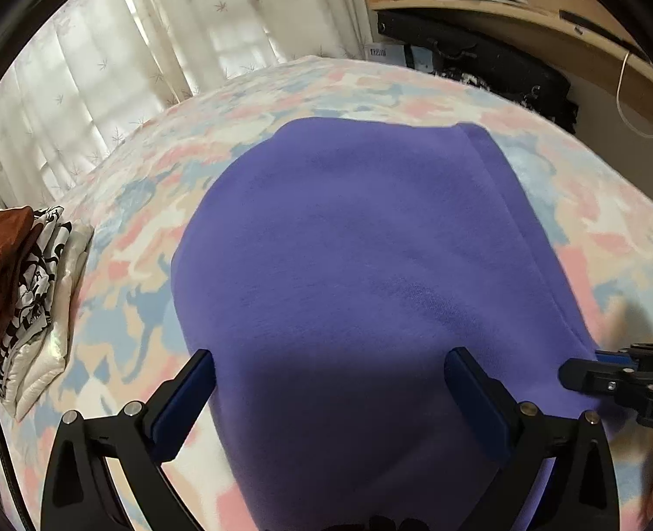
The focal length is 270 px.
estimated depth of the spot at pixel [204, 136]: 18 inches.
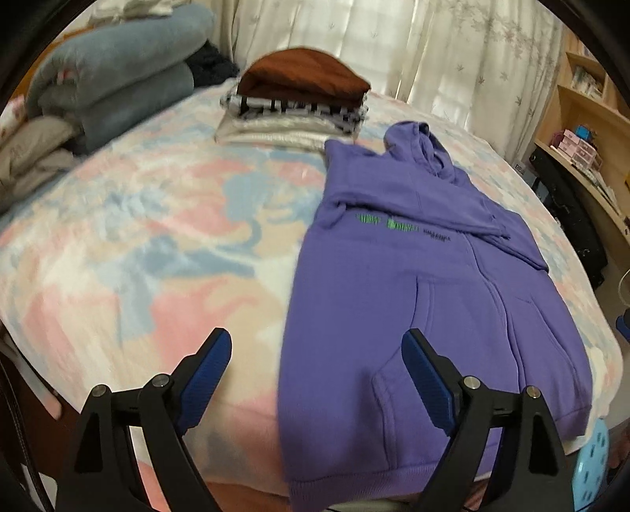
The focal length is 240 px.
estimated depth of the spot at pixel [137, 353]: 5 inches.
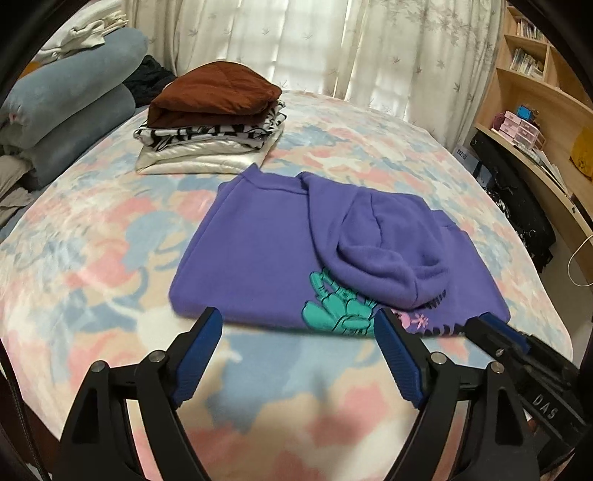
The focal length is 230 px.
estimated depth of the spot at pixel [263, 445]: 6 inches.
